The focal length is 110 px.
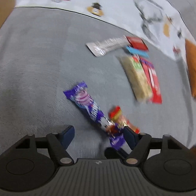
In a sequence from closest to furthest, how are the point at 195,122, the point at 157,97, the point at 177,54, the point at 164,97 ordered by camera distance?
the point at 157,97, the point at 164,97, the point at 195,122, the point at 177,54

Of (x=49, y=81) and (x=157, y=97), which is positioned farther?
(x=157, y=97)

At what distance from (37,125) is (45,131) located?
1.4 centimetres

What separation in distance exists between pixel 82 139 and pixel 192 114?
0.493 meters

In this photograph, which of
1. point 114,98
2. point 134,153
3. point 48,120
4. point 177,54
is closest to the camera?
point 134,153

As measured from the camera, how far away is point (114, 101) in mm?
213

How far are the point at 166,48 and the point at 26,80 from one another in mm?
584

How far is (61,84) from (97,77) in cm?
7.1

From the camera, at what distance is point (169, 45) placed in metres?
0.454

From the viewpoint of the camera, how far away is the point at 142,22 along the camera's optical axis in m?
0.374

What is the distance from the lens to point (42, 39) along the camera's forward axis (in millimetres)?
186

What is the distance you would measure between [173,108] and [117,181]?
1.196ft

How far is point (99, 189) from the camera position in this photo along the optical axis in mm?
37

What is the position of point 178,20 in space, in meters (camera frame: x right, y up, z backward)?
(0.460, 0.457, -0.406)

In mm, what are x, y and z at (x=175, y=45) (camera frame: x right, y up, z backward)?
(449, 313, -487)

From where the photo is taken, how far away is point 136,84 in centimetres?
23.3

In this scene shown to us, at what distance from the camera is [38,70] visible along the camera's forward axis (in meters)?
0.166

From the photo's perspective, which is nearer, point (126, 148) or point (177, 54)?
point (126, 148)

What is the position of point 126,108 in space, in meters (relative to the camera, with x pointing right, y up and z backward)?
(0.058, -0.021, -0.220)

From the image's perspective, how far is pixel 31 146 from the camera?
0.066 meters

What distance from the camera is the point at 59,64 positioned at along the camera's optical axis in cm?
18.7

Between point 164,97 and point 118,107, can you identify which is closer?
point 118,107

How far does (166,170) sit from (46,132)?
0.151 metres
